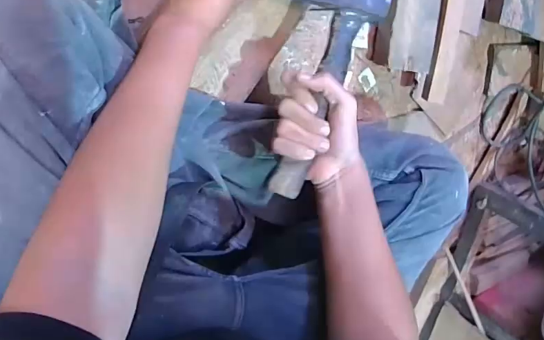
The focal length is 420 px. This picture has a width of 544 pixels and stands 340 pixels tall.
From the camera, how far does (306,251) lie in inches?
20.74

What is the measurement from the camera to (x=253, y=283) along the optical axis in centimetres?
42.2

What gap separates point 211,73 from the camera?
463 mm

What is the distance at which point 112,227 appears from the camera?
0.22 m

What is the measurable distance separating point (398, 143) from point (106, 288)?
0.40 metres

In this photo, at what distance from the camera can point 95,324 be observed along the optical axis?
19.5 centimetres

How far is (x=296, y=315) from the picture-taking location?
433 millimetres

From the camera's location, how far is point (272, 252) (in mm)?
527

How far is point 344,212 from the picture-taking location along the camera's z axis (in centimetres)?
41.1

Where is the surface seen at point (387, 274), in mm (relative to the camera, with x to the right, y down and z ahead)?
(110, 101, 382)

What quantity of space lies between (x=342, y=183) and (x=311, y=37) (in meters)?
0.24

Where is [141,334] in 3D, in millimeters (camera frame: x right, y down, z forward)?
(-103, 142, 325)

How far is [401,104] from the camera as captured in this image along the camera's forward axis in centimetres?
68.7

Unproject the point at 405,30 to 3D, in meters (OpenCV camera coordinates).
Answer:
(0.198, -0.192, 0.569)

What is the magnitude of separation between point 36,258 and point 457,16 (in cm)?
62.9

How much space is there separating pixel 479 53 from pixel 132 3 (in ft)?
2.11
